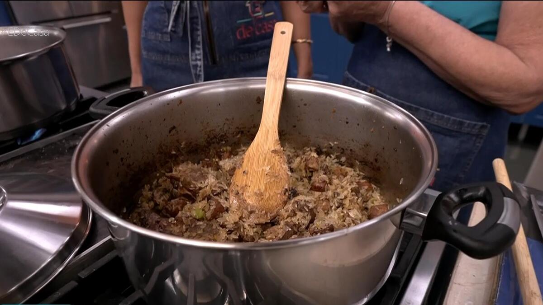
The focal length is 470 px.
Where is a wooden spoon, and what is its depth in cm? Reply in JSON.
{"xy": [265, 147], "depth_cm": 55.7}
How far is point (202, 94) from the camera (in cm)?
58.4
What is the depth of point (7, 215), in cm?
46.7
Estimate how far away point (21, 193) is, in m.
0.50
